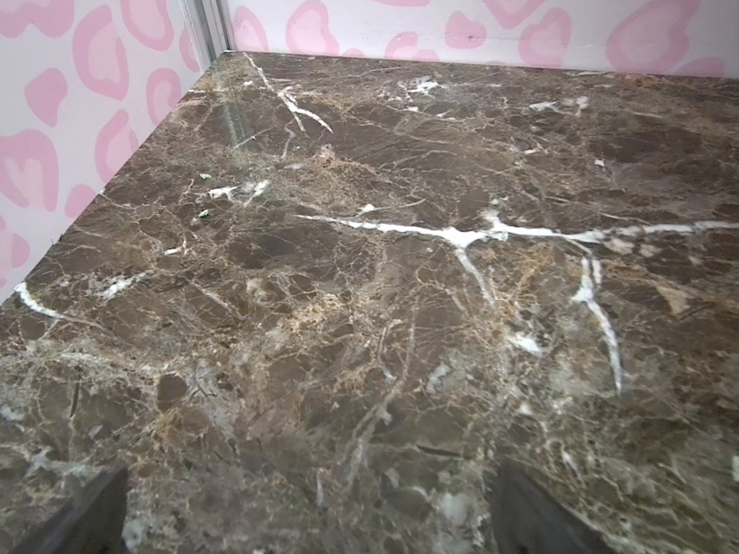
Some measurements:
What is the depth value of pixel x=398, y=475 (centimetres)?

16.3cm.

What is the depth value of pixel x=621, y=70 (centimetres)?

35.9cm.

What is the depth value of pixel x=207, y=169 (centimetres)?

27.4cm.

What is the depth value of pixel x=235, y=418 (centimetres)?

17.2cm.

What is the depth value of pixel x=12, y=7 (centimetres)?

21.5cm.

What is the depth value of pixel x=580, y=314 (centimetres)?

21.2cm.

